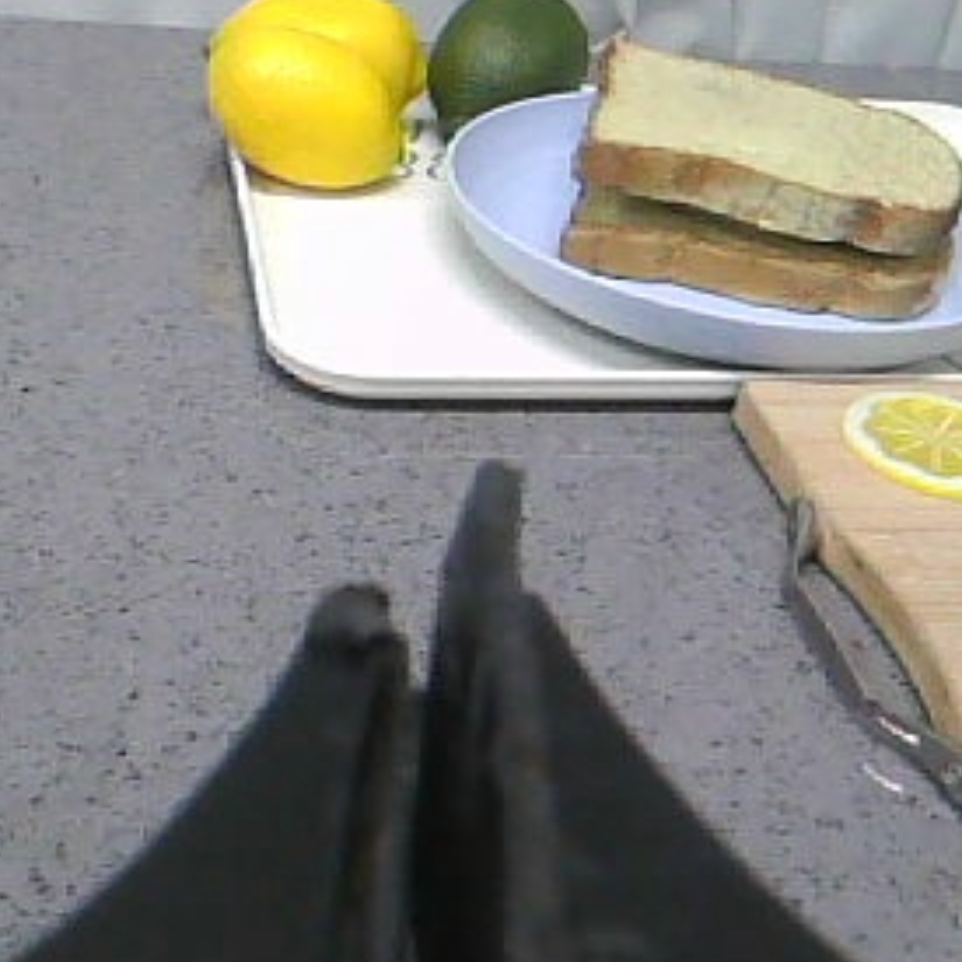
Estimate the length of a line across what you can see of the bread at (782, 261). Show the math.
Physical size: about 13.4 cm
Opposite edges: (566, 227), (940, 287)
Size in pixels = sqrt((940 - 566)^2 + (287 - 227)^2) = 379 px
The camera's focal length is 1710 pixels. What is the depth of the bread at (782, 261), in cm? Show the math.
Depth = focal length * physical size / size in pixels = 1710 * 13.4 / 379 = 60.5 cm
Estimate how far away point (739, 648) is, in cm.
46.1
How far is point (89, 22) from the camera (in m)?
0.834
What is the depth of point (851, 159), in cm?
62.5
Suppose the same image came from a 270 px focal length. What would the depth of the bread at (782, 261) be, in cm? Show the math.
Depth = focal length * physical size / size in pixels = 270 * 13.4 / 379 = 9.5 cm
